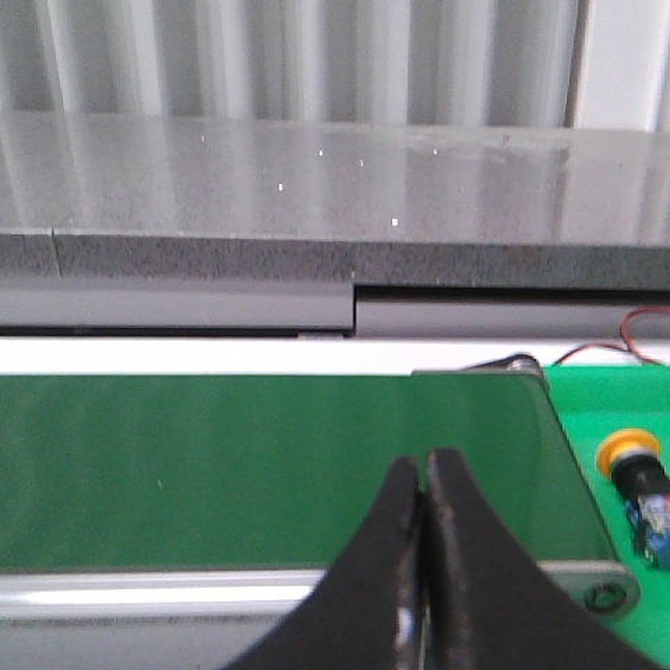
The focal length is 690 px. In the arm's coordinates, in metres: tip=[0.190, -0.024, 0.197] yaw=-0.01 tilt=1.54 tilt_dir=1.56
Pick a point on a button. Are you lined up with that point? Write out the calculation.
Button: at (653, 497)
Where the gripper would land if lowered vertically: below the image
Gap right in the image: about 0.119 m
Gap up in the image: about 0.197 m
Image right, in the arm's axes = (cos(yaw), sin(yaw)) = (cos(-0.01), sin(-0.01)) = (1.000, -0.010)
Image up, in the arm's axes = (-sin(yaw), cos(yaw)) = (0.010, 1.000)
Move = gap right * image right + gap up * image up = 0.119 * (1.000, -0.010) + 0.197 * (0.010, 1.000) = (0.121, 0.196) m
Target = tip + move = (0.190, -0.024) + (0.121, 0.196) = (0.311, 0.172) m
Length of the move = sqrt(0.121^2 + 0.196^2) = 0.230 m
Lined up (within 0.02 m)? 0.230 >= 0.02, so no
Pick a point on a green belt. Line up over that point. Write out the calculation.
Green belt: at (257, 468)
Where the gripper would land if lowered vertically: below the image
Gap right in the image: about -0.075 m
Gap up in the image: about 0.165 m
Image right, in the arm's axes = (cos(yaw), sin(yaw)) = (cos(-0.01), sin(-0.01)) = (1.000, -0.010)
Image up, in the arm's axes = (-sin(yaw), cos(yaw)) = (0.010, 1.000)
Move = gap right * image right + gap up * image up = -0.075 * (1.000, -0.010) + 0.165 * (0.010, 1.000) = (-0.073, 0.166) m
Target = tip + move = (0.190, -0.024) + (-0.073, 0.166) = (0.117, 0.142) m
Length of the move = sqrt((-0.073)^2 + 0.166^2) = 0.181 m
Lined up to begin with (within 0.02 m)? 0.181 >= 0.02, so no
